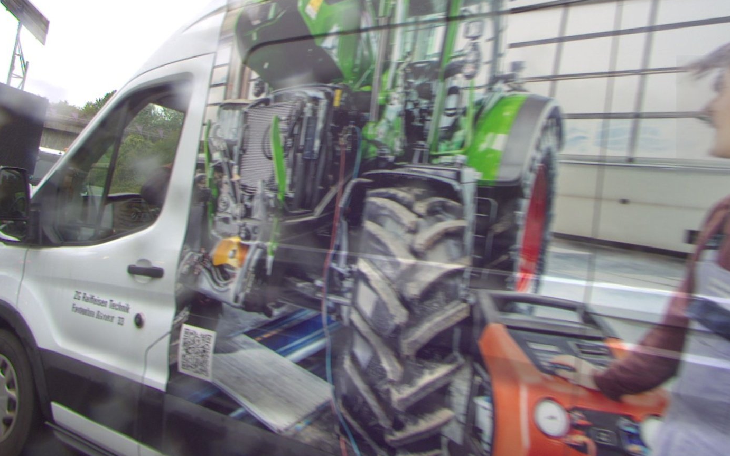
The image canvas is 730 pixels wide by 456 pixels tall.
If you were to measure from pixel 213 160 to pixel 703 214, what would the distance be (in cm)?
166

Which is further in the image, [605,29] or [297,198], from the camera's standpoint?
[297,198]

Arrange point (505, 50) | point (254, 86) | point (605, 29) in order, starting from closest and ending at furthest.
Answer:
point (605, 29), point (505, 50), point (254, 86)

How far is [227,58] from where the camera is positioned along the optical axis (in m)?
2.11

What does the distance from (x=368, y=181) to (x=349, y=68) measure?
417 millimetres

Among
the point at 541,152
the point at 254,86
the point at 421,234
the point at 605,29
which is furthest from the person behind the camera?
the point at 254,86

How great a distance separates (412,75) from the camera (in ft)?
5.18

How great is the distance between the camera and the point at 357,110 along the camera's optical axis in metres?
1.73

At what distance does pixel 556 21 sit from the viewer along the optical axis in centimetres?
130

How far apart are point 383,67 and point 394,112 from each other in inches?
5.3

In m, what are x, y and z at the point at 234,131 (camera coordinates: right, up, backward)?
(-0.52, 0.37, -2.04)

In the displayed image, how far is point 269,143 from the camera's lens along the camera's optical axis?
191 cm

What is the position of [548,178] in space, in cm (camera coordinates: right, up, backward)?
(43, 11, -125)

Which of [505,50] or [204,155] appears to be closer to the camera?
[505,50]

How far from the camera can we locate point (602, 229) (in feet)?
3.81

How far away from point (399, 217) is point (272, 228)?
1.66 ft

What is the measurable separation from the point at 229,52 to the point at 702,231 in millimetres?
1720

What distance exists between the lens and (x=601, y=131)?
1397 millimetres

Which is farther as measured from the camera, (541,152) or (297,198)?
(297,198)

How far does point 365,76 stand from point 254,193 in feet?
2.04

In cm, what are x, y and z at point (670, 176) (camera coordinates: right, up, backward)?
(76, 12, -132)

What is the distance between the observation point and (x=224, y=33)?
6.98 feet

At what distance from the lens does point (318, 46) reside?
1811 mm
